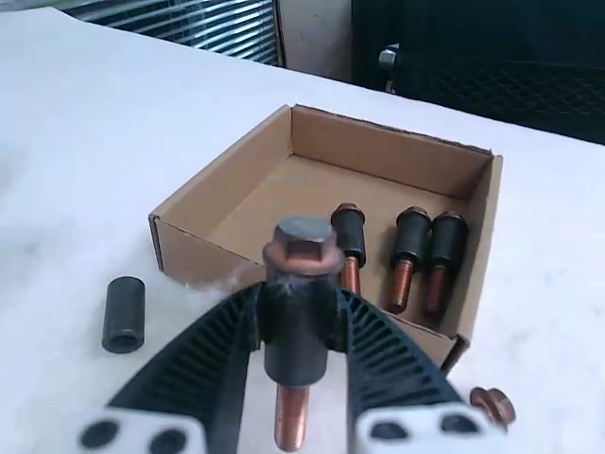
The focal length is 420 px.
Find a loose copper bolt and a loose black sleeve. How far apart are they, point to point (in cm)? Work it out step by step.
Loose copper bolt: pixel (493, 406), depth ≈ 17.3 cm
Loose black sleeve: pixel (124, 313), depth ≈ 20.1 cm
Difference across the image ≈ 16.5 cm
Depth difference = 20.1 − 17.3 = 2.8 cm
Straight-line distance = √(difference across the image² + depth difference²) = √(16.5² + 2.8²) = 16.7 cm
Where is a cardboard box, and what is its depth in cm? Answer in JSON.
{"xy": [218, 202], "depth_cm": 25.6}
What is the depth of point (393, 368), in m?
0.092
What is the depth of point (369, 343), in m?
0.101
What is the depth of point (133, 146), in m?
0.352
